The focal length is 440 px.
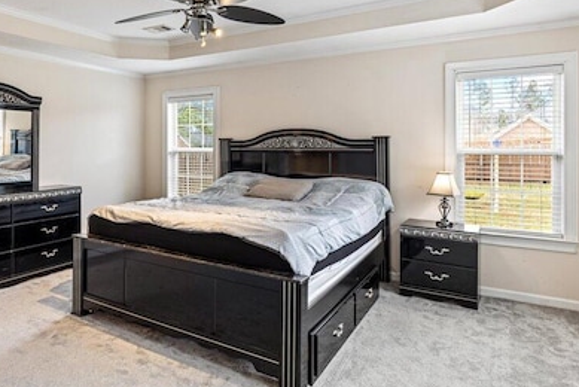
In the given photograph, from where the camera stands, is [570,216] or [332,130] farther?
[332,130]

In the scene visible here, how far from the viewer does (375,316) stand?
384cm

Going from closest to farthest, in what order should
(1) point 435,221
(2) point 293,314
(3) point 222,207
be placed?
(2) point 293,314
(3) point 222,207
(1) point 435,221

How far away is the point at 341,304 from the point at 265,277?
754mm

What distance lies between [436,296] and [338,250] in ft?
5.00

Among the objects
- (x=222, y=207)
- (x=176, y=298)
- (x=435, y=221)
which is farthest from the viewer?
(x=435, y=221)

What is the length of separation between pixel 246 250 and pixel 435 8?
2729 mm

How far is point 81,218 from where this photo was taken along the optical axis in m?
4.88

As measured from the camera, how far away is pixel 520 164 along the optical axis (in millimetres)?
4326

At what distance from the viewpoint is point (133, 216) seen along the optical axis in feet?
10.6

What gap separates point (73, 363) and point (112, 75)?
4.10 meters

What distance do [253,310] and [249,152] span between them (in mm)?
2902

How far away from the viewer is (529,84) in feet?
13.8

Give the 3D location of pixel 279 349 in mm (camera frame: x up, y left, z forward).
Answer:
(-890, 78, 2623)

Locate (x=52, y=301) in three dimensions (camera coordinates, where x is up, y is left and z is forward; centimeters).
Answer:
(-97, 213, 376)

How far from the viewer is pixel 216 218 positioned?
10.3 feet

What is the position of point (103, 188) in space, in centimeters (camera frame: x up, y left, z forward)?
(7, 254, 564)

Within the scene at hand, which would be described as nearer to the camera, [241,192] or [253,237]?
[253,237]

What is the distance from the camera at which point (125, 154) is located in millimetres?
5970

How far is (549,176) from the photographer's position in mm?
4252

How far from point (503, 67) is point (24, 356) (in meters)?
4.58

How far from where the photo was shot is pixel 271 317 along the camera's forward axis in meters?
2.65

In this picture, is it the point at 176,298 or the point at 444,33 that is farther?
the point at 444,33
